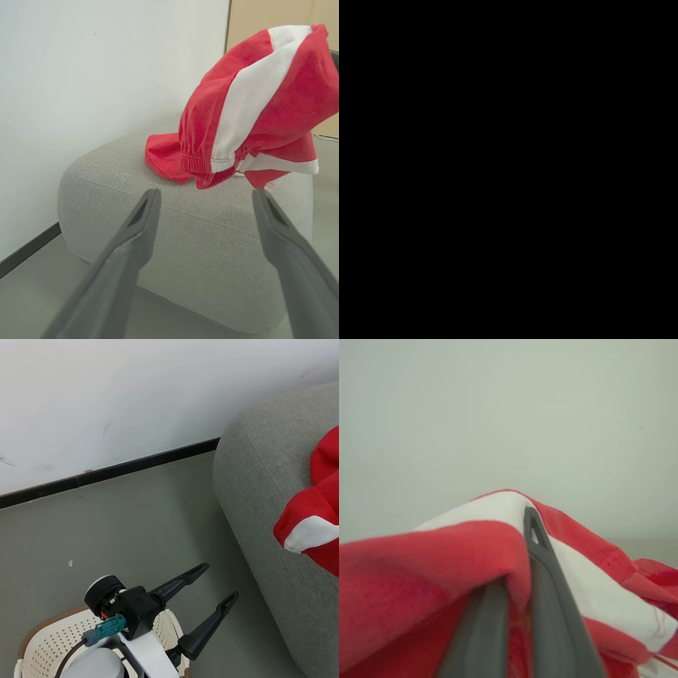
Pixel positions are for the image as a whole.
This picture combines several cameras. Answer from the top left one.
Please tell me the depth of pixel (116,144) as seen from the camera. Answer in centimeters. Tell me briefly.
Approximately 58.9 centimeters.

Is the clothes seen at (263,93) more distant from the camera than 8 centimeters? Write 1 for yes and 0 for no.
1

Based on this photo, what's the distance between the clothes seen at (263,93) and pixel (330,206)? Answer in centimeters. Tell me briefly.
Just about 98.4 centimeters.

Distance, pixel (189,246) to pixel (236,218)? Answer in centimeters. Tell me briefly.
It comes to 9.1 centimeters.

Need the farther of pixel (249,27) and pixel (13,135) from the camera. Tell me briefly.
pixel (249,27)

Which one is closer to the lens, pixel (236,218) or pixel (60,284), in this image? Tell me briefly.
Going with pixel (236,218).

